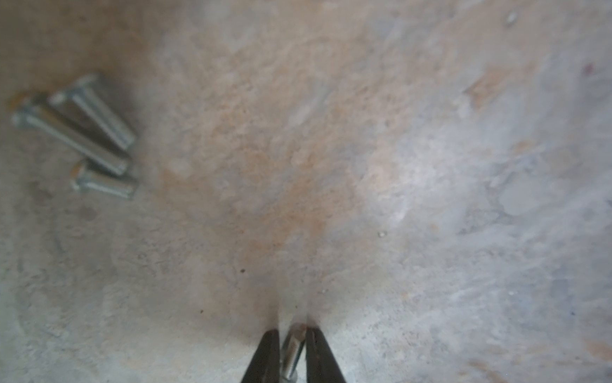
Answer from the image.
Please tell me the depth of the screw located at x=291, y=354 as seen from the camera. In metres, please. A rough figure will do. around 0.09 metres
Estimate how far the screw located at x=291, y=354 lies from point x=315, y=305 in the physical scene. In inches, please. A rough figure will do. around 1 inch
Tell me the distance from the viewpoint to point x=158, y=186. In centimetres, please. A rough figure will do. around 6 centimetres
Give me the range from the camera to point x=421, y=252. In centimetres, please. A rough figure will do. around 7 centimetres
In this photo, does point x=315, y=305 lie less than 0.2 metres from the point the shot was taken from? yes
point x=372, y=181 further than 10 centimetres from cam no
